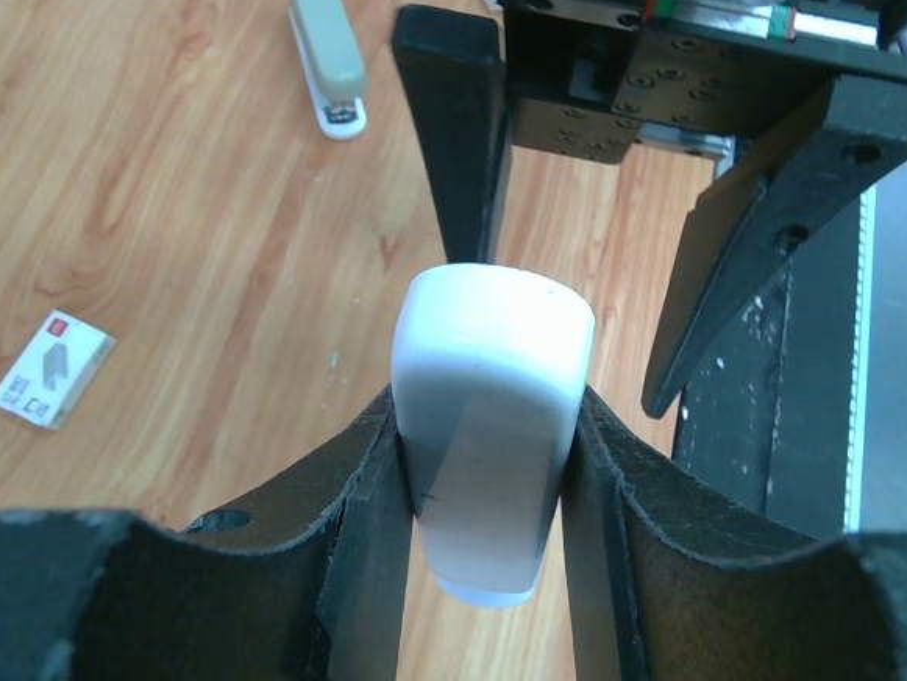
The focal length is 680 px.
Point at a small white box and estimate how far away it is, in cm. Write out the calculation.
Position in the image: (44, 383)
Opposite edges: (22, 416), (84, 323)
Apparent size = √((84 − 22)² + (416 − 323)²) = 112 px
True size ≈ 5.3 cm
Depth = focal length × true size ÷ apparent size = 680 × 5.3 ÷ 112 = 32.2 cm
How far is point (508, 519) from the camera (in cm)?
12.0
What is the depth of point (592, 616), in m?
0.100
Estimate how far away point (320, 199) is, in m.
0.416
